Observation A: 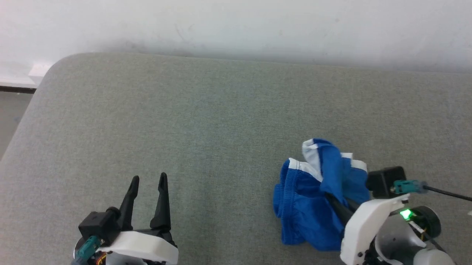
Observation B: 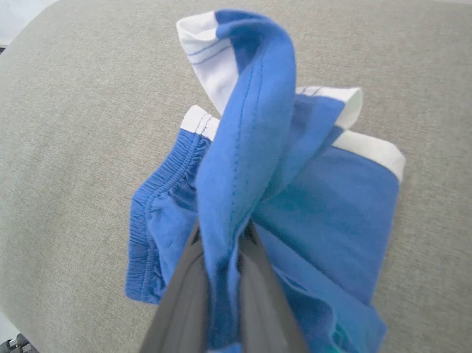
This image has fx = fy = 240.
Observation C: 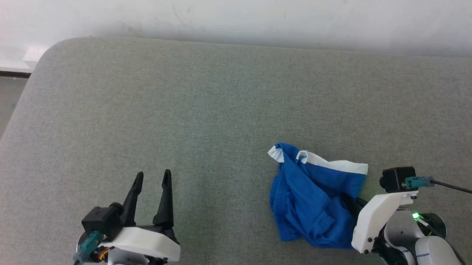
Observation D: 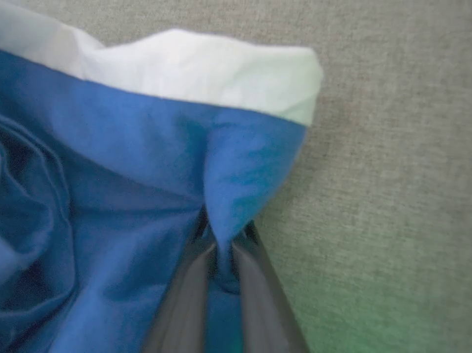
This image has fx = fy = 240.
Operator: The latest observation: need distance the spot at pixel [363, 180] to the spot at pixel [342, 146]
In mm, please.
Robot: around 15 millimeters
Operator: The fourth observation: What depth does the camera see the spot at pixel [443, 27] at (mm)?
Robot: around 97 millimeters
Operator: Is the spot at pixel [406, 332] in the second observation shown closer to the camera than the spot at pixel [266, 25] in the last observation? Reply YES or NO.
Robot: NO
